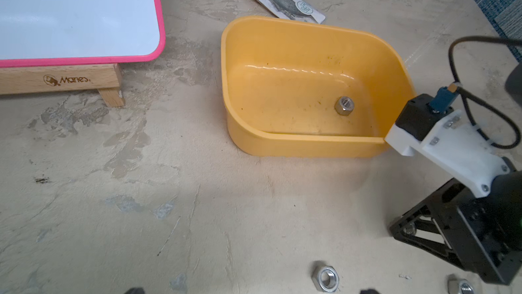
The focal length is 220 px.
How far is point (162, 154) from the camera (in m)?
0.25
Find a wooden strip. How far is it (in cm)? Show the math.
Location: (17, 80)
Opposite edges: (33, 67), (34, 92)
Size in pixels = sqrt((34 - 33)**2 + (92 - 67)**2) = 25 px
Physical size ~ 2.1 cm
Depth = focal length * physical size / size in pixels = 220 * 2.1 / 25 = 18.5 cm
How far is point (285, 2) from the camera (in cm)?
38.3
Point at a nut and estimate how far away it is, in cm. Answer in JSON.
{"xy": [462, 293], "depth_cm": 25.8}
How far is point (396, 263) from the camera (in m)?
0.26
